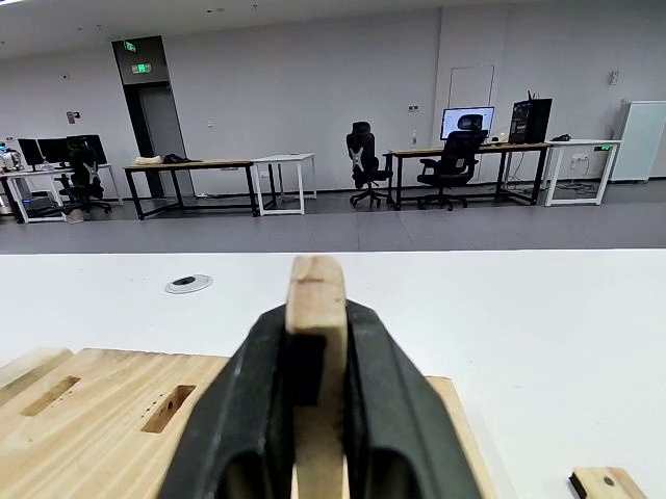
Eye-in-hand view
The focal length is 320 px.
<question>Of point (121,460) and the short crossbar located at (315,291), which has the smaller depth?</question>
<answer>The short crossbar located at (315,291).</answer>
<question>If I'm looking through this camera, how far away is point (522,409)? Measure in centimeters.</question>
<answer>17.8 centimeters.</answer>
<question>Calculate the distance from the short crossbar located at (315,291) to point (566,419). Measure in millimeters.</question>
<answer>181 millimeters.</answer>
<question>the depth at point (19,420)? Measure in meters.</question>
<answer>0.149 meters.</answer>
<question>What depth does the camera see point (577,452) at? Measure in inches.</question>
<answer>6.0 inches.</answer>
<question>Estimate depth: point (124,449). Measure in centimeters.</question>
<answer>13.4 centimeters.</answer>
